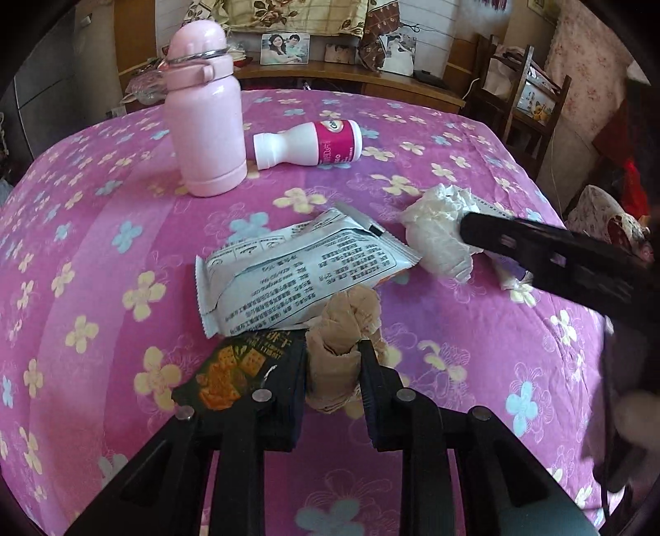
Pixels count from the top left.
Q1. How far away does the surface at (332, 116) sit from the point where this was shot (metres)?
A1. Depth: 0.354 m.

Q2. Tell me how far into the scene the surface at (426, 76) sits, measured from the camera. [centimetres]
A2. Depth: 101.0 cm.

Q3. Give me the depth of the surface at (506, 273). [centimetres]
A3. The camera is 17.8 cm from the surface at (506, 273).

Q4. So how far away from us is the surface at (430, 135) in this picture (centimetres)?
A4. Depth: 36.3 cm.

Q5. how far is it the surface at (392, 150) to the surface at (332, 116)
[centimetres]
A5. Approximately 13.7 cm.

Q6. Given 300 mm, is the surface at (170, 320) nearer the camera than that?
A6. yes

